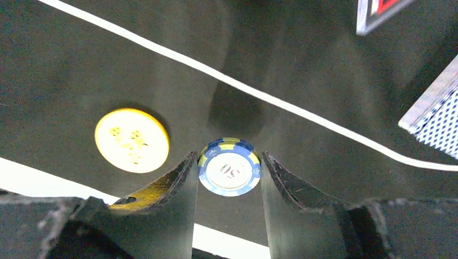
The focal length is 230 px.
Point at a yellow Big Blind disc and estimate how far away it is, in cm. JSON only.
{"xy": [132, 143], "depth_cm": 16.6}
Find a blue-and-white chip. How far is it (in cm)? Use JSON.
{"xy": [229, 165], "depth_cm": 14.2}
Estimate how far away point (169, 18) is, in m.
0.133
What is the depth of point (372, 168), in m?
0.177
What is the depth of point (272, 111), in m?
0.158
